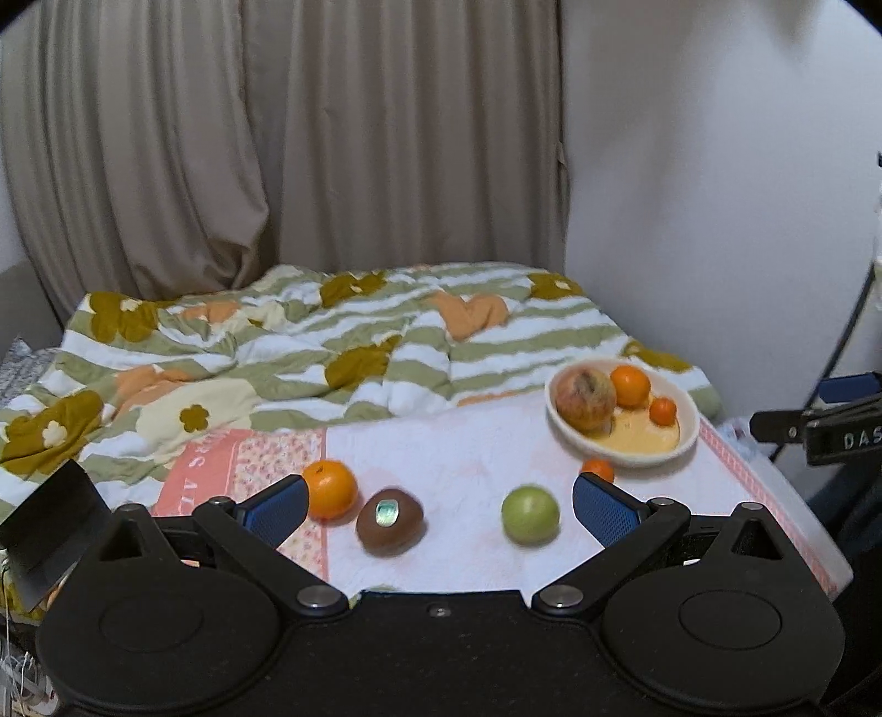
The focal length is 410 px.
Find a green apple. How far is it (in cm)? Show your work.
Position in the image: (531, 514)
Opposite edges: (501, 515), (559, 515)
Span in the image = 559 - 501 = 58 px
Actual span: about 5.0 cm
Distance = focal length * actual span / span in the image = 410 * 5.0 / 58 = 35.3 cm
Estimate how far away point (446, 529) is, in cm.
36.4
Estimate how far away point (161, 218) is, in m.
1.070
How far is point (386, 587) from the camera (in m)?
0.311
